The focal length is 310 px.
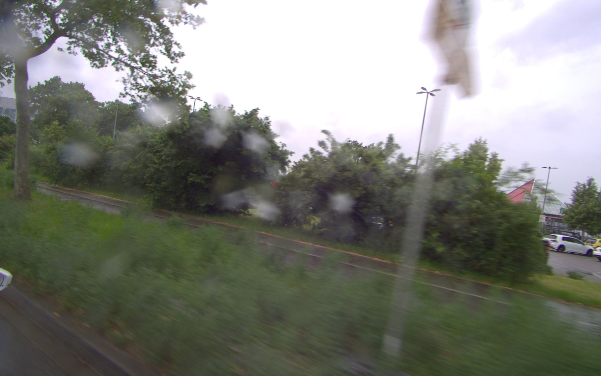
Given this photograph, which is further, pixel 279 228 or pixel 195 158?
pixel 195 158

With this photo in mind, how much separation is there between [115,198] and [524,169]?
1808 centimetres

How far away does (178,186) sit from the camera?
14145mm

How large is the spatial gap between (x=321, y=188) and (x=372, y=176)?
5.79 feet

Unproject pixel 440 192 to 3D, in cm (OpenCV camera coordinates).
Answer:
(407, -10, 905)

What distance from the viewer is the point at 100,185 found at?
2064cm

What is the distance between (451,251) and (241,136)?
9062mm

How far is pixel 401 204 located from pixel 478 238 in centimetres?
240

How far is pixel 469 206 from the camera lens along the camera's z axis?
337 inches

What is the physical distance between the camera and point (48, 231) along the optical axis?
6.27 metres

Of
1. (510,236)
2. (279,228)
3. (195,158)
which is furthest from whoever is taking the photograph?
(195,158)

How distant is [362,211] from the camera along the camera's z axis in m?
10.3

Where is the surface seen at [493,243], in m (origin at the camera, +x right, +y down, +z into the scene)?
(5.32, 1.26, 8.58)

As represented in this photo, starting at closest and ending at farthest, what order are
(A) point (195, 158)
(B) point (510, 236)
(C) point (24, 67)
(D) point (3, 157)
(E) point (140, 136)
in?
(B) point (510, 236) → (C) point (24, 67) → (A) point (195, 158) → (E) point (140, 136) → (D) point (3, 157)

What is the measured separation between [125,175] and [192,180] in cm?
716

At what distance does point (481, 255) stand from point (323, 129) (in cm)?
653

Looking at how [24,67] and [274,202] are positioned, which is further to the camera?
[274,202]

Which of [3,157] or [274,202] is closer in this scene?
[274,202]

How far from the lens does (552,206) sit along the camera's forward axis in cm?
736

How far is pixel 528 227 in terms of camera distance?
306 inches

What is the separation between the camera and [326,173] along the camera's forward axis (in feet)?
34.8

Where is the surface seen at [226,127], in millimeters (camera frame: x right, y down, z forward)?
(-3174, -2774, 12953)

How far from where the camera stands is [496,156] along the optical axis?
15786 millimetres
